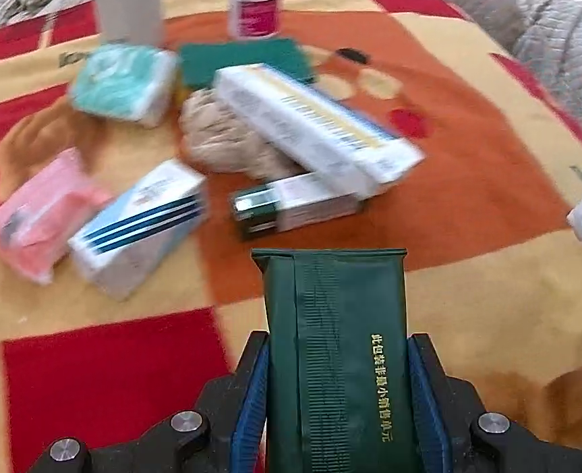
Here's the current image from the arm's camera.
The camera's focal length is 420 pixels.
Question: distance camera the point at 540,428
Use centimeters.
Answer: 15.7 centimeters

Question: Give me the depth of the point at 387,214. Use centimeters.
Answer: 23.9 centimeters

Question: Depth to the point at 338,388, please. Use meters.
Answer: 0.105 meters

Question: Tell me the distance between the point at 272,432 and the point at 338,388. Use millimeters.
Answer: 21 millimeters

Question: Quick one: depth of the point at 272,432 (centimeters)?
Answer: 10.0 centimeters

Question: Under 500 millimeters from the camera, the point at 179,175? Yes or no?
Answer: yes

